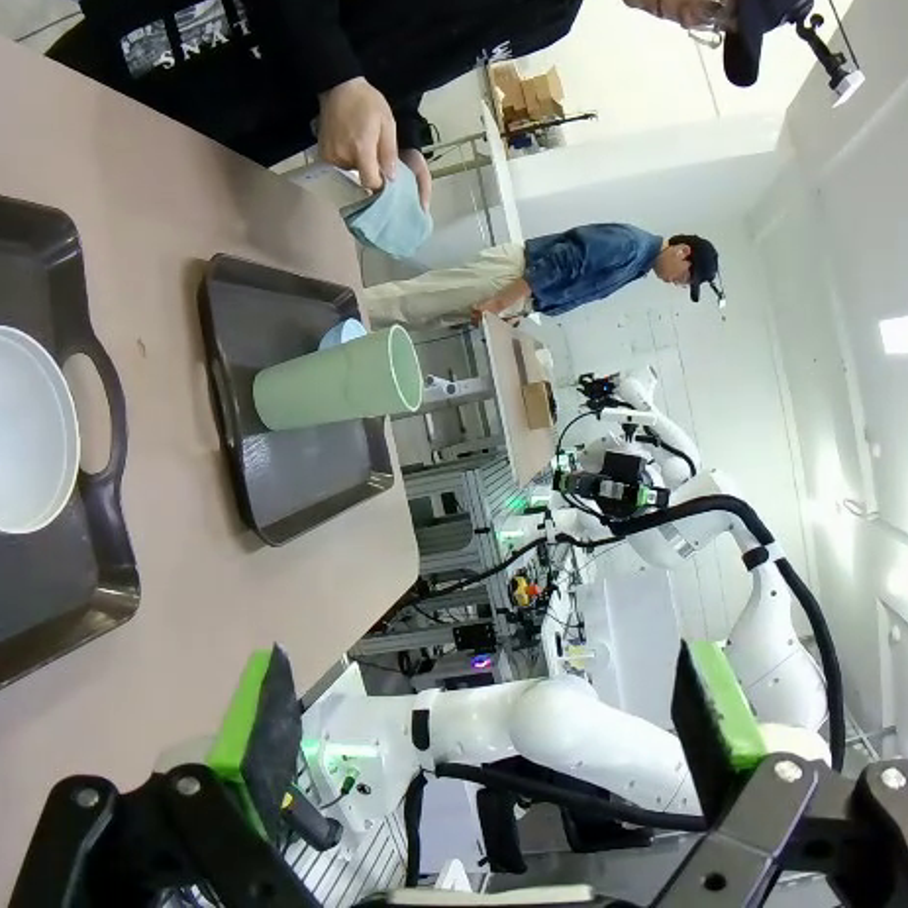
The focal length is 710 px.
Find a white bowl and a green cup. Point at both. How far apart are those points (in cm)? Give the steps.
White bowl: pixel (0, 436), depth ≈ 34.2 cm
Green cup: pixel (367, 377), depth ≈ 65.2 cm
Offset in the image plane ≈ 17.4 cm
Depth offset = 65.2 − 34.2 = 31.0 cm
Distance = √(offset in the image plane² + depth offset²) = √(17.4² + 31.0²) = 35.5 cm
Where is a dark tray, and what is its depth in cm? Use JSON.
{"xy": [14, 603], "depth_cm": 34.2}
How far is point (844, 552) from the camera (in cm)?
423.2
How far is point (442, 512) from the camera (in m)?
3.117
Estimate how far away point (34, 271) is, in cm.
39.5
